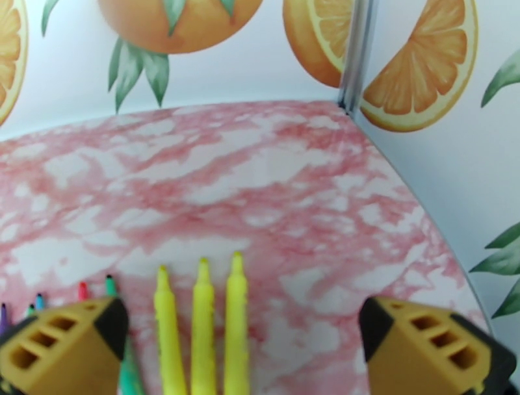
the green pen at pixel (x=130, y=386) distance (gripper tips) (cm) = 11
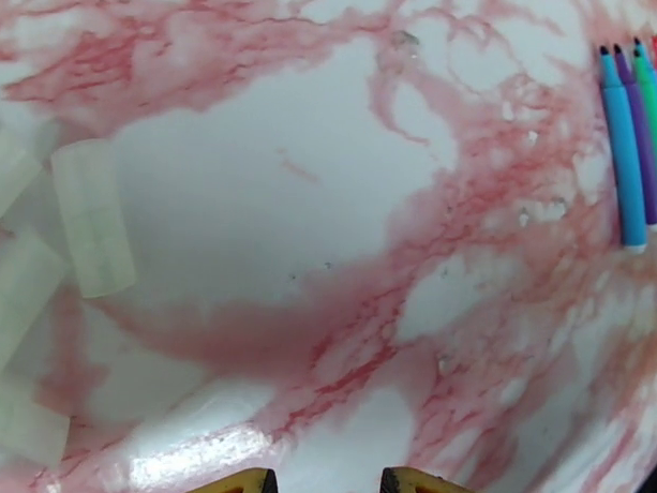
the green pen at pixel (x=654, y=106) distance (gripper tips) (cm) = 30
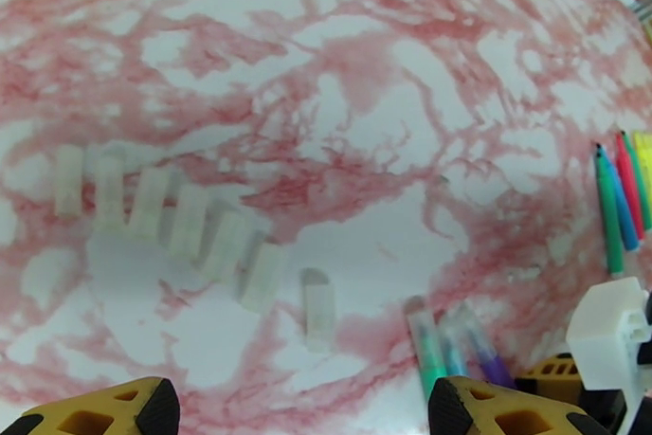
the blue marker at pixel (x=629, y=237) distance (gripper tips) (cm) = 39
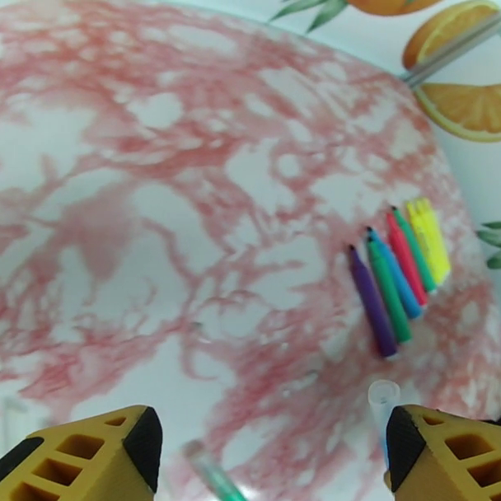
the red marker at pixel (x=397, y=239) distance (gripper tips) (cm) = 34
